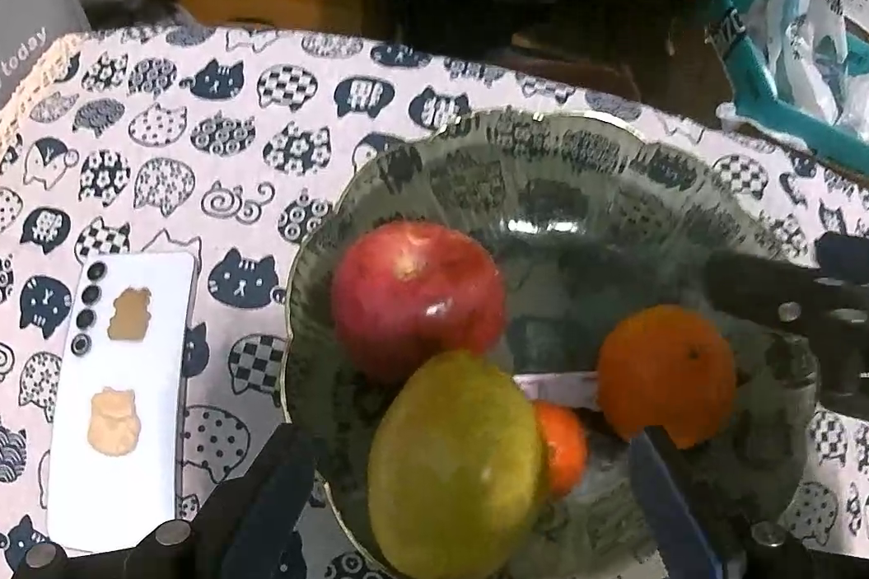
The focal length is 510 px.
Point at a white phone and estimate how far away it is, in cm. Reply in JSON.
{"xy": [119, 399], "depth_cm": 20.1}
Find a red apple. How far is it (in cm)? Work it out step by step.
Pixel: (419, 296)
Endpoints: (334, 324), (495, 266)
Apparent size = √((495 - 334)² + (324 - 266)²) = 171 px
Actual size ≈ 7.0 cm
Depth = focal length · actual size / apparent size = 510 · 7.0 / 171 = 20.9 cm
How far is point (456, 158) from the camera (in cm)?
29.2
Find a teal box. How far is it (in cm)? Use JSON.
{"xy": [827, 128], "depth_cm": 42.0}
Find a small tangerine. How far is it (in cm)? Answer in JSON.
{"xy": [563, 449], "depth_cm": 19.5}
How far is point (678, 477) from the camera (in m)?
0.089
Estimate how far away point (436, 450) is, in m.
0.150
